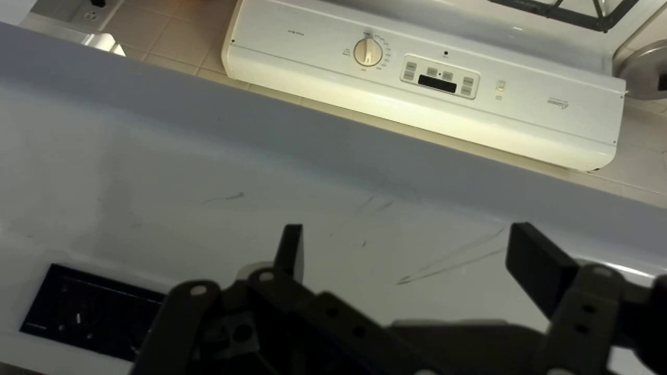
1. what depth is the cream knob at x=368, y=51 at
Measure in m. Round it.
0.72 metres.
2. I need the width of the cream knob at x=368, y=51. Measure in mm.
57 millimetres.
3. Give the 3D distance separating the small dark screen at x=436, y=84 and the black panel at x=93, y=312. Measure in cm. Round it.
65 centimetres.
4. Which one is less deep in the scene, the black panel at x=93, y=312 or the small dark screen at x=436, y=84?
The black panel.
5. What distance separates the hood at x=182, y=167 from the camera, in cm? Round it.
20 centimetres.
